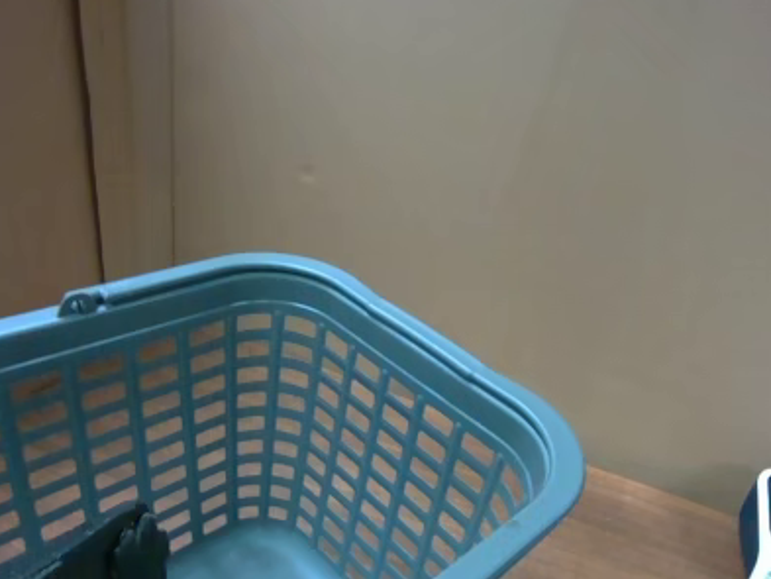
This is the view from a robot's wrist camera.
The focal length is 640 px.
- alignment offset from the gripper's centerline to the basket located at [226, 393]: 19 cm left, 20 cm down.
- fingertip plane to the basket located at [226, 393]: 34 cm.
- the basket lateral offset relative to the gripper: 19 cm left.
